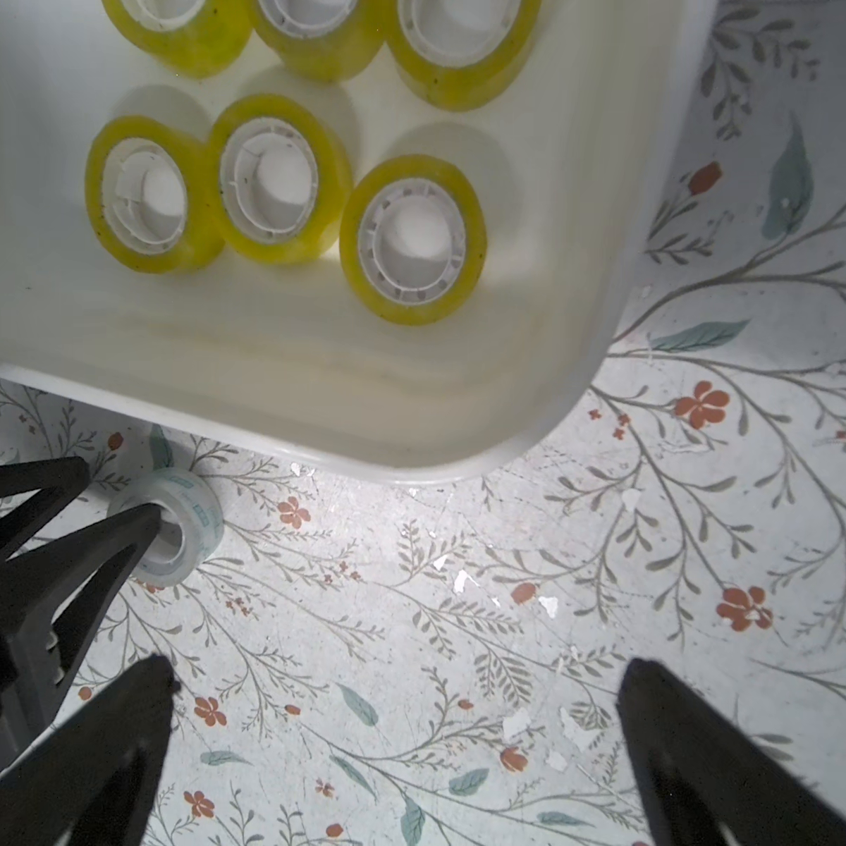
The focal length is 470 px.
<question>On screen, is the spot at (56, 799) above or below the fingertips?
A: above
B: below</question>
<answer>B</answer>
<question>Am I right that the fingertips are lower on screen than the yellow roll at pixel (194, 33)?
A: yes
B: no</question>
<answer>A</answer>
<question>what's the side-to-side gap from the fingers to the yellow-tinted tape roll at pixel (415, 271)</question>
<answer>0.003m to the right</answer>
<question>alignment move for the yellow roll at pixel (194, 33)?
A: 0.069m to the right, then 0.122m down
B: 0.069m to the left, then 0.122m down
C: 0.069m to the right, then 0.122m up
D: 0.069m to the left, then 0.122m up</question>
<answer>D</answer>
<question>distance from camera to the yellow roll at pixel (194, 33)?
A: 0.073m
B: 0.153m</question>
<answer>B</answer>
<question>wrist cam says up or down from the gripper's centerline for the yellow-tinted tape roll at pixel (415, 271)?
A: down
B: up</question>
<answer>B</answer>
